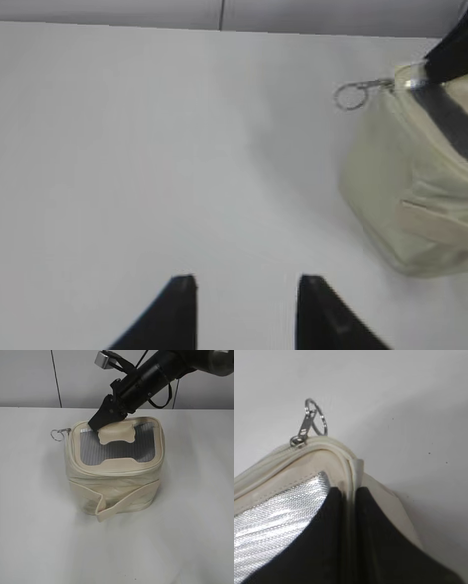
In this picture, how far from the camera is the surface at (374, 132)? 42.0 centimetres
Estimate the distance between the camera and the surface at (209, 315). 38.4 centimetres
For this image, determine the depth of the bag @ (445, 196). 36.4 centimetres
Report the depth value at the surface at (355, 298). 41.0 centimetres
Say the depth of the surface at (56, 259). 40.3 centimetres
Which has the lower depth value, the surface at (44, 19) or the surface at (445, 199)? the surface at (445, 199)
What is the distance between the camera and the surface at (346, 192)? 48.5 centimetres
